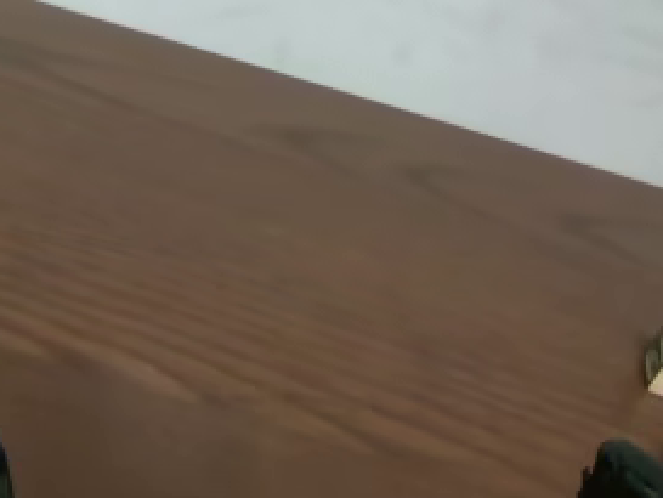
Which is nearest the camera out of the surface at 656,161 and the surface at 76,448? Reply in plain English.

Should be the surface at 76,448.

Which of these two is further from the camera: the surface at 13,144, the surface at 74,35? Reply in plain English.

The surface at 74,35, by depth.

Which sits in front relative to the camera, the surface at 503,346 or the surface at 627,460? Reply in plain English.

I'd say the surface at 627,460.

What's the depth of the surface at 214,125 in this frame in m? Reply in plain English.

The depth is 0.507 meters.

